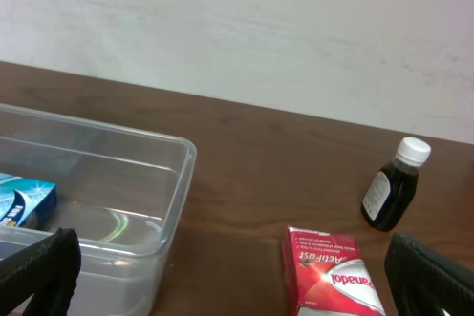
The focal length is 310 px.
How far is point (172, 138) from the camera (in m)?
0.27
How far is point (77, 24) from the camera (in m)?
0.55
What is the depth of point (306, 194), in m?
0.40
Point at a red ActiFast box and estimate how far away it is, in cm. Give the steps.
Location: (329, 285)
Endpoints: (285, 271), (366, 271)
Size in the image = 366 − 285 = 81 px
True size ≈ 6.9 cm
Depth = focal length × true size ÷ size in the image = 310 × 6.9 ÷ 81 = 26.4 cm
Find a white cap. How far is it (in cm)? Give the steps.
Location: (414, 149)
Endpoints: (407, 163), (419, 139)
Size in the image = √((419 − 407)² + (163 − 139)²) = 27 px
True size ≈ 2.9 cm
Depth = focal length × true size ÷ size in the image = 310 × 2.9 ÷ 27 = 33.3 cm
